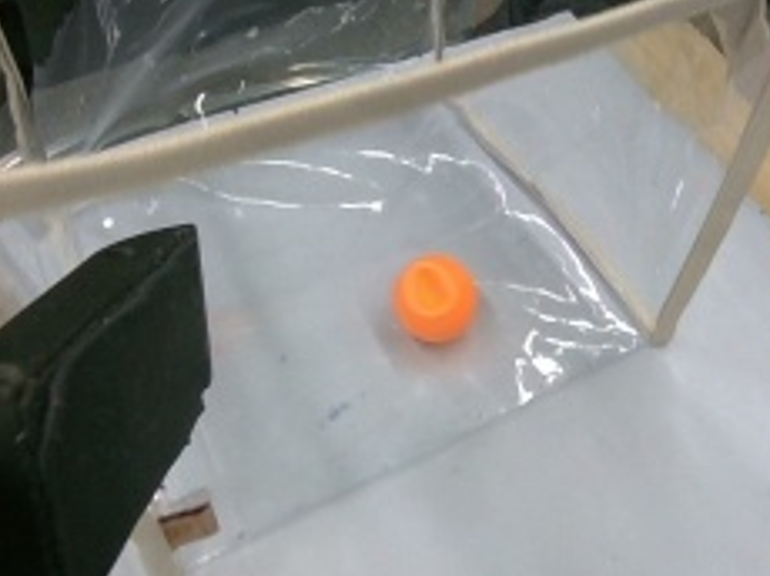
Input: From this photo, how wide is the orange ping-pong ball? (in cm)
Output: 4.1 cm
